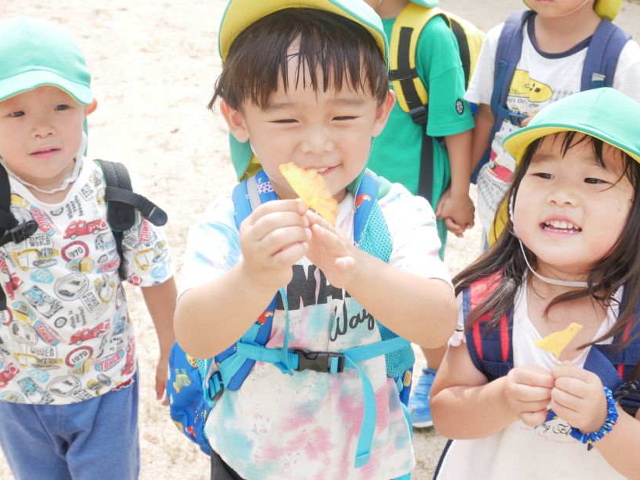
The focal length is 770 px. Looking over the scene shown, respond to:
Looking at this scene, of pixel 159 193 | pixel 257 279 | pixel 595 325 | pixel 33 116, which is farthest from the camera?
pixel 159 193

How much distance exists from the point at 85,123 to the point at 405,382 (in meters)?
1.33

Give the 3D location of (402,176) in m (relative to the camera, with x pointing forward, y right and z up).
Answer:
(3.11, 0.33, 0.25)

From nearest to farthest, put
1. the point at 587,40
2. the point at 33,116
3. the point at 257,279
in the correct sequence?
the point at 257,279 < the point at 33,116 < the point at 587,40

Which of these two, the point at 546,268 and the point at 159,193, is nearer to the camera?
the point at 546,268

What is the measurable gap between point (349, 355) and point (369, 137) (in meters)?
0.47

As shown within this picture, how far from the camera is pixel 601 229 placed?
5.73 ft

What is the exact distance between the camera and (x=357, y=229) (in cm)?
169

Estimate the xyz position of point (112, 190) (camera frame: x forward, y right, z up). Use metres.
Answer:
(2.29, -0.61, 0.15)

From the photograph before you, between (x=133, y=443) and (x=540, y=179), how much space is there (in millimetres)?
1507

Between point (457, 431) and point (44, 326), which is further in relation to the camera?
point (44, 326)

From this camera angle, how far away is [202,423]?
6.63 feet

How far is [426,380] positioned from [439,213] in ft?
2.62

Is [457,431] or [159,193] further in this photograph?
[159,193]

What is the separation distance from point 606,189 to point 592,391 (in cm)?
48

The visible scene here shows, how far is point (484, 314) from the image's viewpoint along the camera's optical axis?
6.06 feet

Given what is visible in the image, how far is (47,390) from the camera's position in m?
2.28

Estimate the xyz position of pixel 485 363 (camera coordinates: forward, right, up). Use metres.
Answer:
(1.85, 0.40, -0.30)

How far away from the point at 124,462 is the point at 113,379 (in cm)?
26

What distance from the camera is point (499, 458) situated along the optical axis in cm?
192

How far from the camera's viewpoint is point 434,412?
1881 millimetres

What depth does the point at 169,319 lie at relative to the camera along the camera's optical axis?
8.20 feet

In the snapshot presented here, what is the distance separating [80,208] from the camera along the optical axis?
88.0 inches
